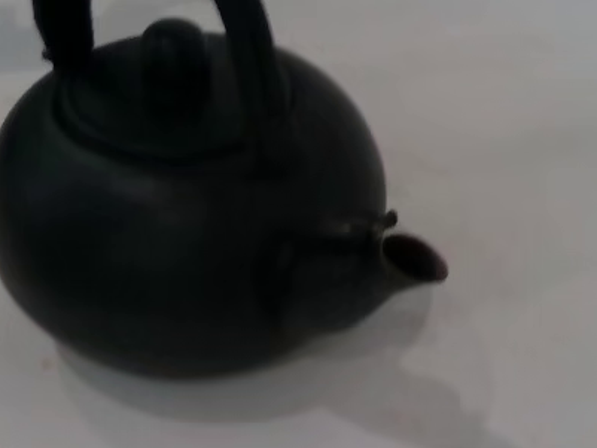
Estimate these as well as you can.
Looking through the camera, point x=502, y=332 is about 32 cm away.
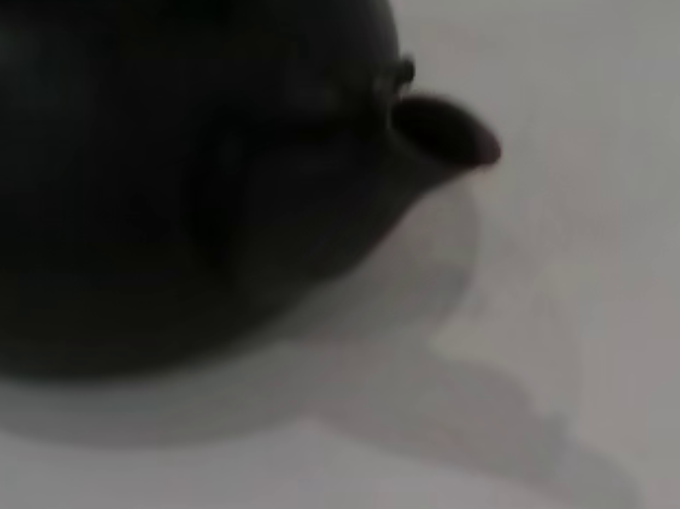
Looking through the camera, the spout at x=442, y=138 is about 20 cm away.
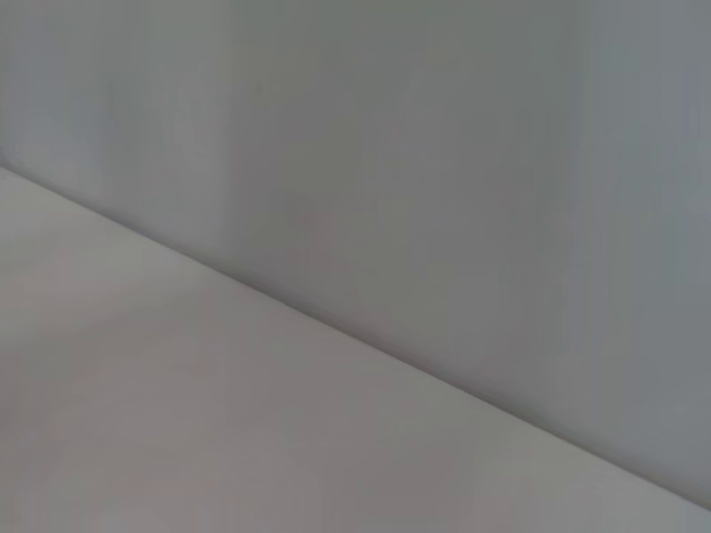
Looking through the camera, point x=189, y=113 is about 52 cm away.
